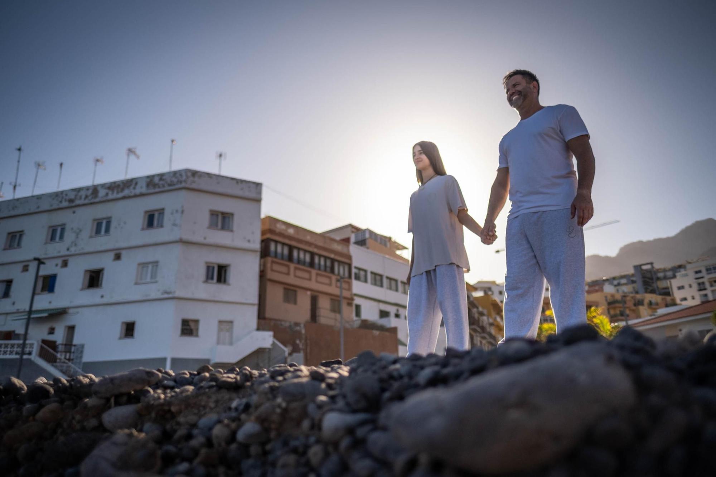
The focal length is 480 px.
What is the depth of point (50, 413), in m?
2.951
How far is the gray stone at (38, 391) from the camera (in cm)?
320.9
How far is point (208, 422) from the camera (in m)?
2.473
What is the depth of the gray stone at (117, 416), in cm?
271.9
